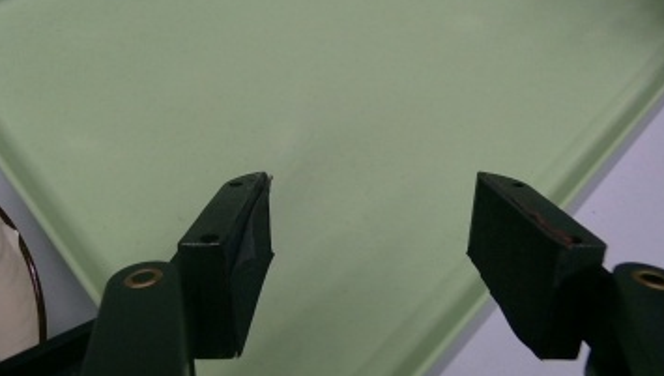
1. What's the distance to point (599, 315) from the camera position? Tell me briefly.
Point (599, 315) sits about 2.7in away.
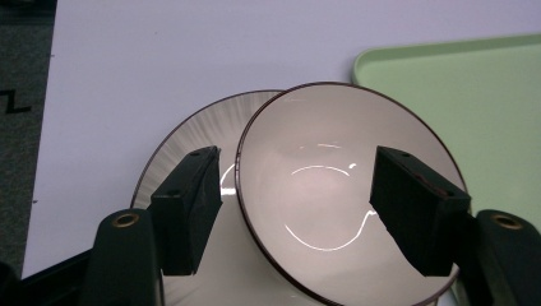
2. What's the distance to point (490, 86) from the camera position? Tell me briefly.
Point (490, 86) sits about 10.9in away.
